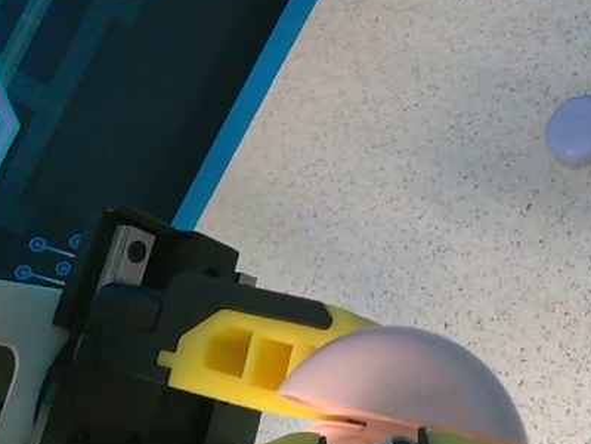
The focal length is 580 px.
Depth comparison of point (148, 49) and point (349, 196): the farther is point (148, 49).
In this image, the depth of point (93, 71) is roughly 68.2 cm.
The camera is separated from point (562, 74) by 42.0 cm.
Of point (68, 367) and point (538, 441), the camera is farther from point (538, 441).
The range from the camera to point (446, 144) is 47.8 cm.
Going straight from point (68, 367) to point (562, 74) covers 40.1 cm.
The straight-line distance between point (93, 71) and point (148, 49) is 6.7 cm.
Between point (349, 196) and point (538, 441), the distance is 27.8 cm.
